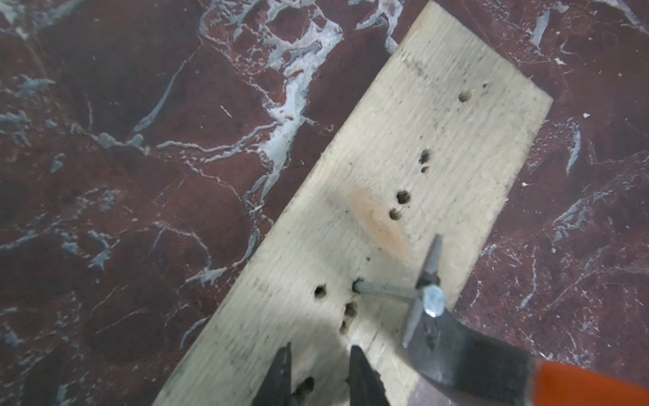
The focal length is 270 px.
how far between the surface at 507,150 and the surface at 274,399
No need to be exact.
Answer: 14 centimetres.
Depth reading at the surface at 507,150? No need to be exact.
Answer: 13 centimetres.
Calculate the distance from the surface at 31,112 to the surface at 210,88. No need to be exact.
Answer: 9 centimetres.
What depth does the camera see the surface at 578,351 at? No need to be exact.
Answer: 16 centimetres.
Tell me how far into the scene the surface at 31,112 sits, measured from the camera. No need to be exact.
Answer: 13 centimetres.
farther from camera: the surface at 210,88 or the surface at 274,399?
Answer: The surface at 210,88.
